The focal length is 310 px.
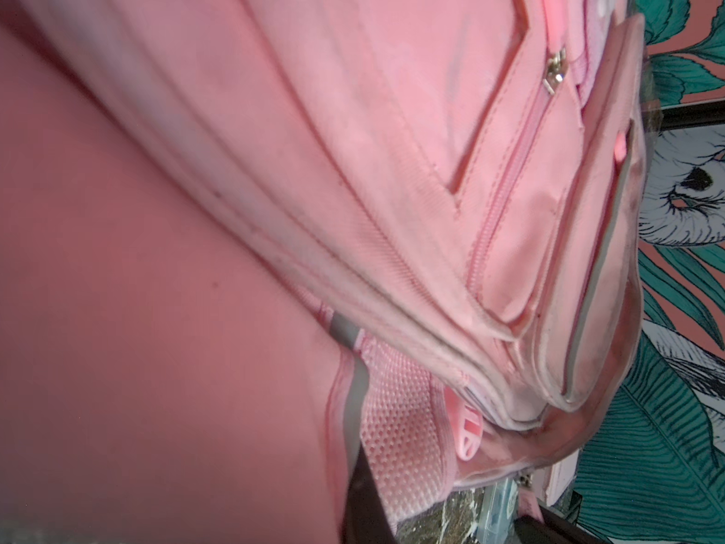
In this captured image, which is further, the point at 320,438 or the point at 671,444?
the point at 671,444

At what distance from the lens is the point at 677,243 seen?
0.64 m

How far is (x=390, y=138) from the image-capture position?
0.07 m

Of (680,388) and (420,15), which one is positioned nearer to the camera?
(420,15)

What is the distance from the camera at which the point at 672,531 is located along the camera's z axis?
23.78 inches

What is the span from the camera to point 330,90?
0.193 feet

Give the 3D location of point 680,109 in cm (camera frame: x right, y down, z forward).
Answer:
(60.5, -29.2, 64.7)

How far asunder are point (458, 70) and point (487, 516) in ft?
1.31

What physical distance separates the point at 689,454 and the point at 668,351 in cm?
16.0

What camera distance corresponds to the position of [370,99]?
6.6cm

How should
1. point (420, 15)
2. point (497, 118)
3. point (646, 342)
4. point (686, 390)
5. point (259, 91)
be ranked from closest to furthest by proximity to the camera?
point (259, 91), point (420, 15), point (497, 118), point (686, 390), point (646, 342)

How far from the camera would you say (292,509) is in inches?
2.37

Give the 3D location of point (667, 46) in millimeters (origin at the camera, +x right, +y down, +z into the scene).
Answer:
(470, -327, 519)

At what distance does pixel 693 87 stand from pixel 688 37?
136 millimetres

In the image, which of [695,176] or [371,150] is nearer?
[371,150]

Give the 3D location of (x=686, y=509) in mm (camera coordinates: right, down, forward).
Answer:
(547, 377, 596)

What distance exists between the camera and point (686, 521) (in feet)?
1.95

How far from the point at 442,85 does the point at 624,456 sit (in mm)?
833

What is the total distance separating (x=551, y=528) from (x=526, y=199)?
184mm

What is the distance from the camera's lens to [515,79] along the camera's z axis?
10.9 cm

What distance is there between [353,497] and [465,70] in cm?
10.8

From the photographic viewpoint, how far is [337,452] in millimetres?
80

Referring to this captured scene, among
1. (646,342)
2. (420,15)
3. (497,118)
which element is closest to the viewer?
(420,15)
